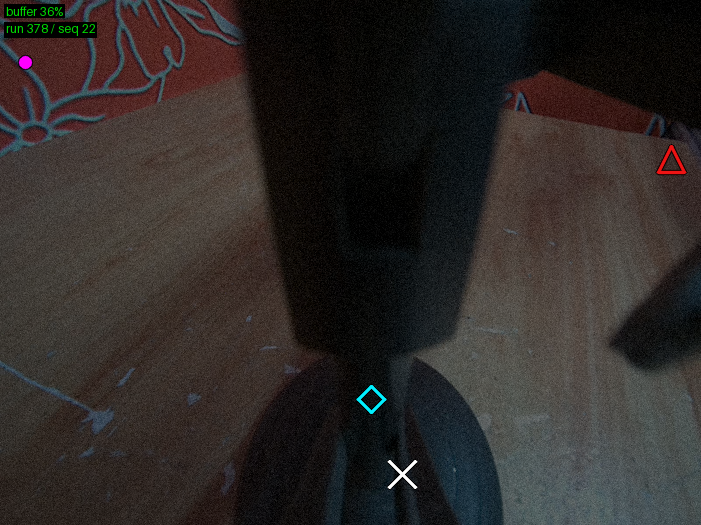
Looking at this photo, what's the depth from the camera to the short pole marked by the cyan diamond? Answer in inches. It's about 2.5in away.
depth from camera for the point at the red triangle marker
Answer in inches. Roughly 13.0in.
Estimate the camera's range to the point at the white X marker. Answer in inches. The depth is 2.5in.
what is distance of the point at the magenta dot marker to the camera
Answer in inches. 14.5in, roughly.
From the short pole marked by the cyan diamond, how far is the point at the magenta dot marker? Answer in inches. It's about 21.8in.
